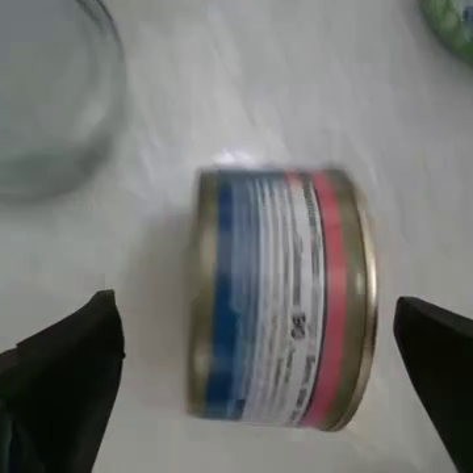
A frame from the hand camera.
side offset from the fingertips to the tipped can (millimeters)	right 4
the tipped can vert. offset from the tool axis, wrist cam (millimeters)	up 3
